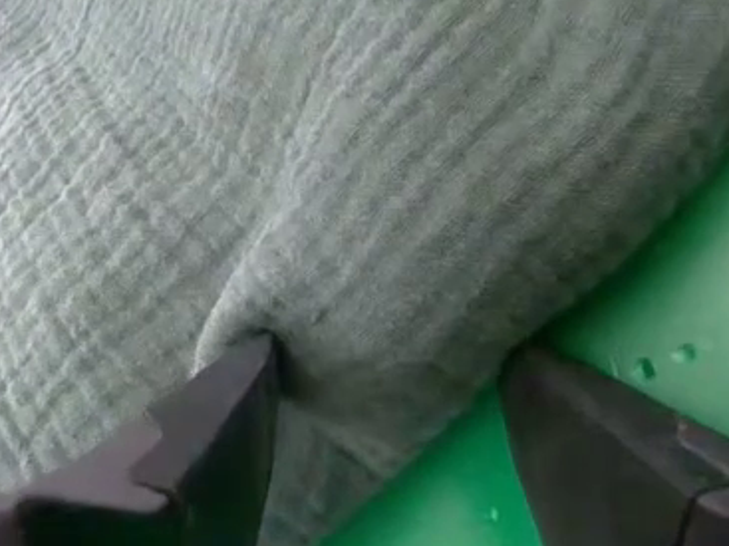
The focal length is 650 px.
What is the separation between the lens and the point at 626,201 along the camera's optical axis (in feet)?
0.295

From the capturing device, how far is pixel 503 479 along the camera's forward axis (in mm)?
110

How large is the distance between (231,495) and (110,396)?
0.071 metres

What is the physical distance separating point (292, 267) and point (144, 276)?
0.051 m

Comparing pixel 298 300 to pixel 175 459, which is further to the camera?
pixel 298 300

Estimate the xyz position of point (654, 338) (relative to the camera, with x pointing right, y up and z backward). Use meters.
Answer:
(0.044, -0.010, -0.101)

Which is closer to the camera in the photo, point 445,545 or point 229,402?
point 229,402

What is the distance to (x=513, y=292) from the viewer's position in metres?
0.095

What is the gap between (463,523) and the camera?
112 millimetres

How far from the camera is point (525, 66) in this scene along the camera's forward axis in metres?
0.092

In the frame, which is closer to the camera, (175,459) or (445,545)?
(175,459)

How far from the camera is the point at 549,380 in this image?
0.092m

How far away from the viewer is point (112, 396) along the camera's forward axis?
13.4 cm

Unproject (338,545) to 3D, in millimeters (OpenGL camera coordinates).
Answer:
(-5, -52, -125)

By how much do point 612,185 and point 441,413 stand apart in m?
0.044

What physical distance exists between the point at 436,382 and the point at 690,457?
0.135ft

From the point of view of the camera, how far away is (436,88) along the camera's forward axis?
0.097m

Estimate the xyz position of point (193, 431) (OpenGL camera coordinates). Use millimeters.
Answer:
(-18, -17, -68)

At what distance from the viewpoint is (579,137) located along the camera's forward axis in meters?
0.088

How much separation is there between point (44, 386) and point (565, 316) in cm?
11.0

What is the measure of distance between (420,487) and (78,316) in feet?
0.273
